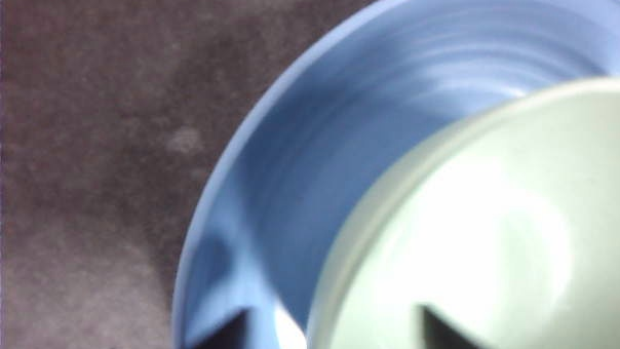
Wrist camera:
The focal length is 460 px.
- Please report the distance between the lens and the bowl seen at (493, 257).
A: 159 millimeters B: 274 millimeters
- A
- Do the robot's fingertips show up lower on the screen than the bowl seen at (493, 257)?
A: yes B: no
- A
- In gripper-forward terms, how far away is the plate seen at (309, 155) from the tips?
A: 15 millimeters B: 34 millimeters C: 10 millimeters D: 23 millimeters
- B
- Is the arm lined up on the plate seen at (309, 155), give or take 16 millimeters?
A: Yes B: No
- B
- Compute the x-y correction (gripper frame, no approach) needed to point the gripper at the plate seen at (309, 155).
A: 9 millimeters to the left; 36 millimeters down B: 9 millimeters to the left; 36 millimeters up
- B
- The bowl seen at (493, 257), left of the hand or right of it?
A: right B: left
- A
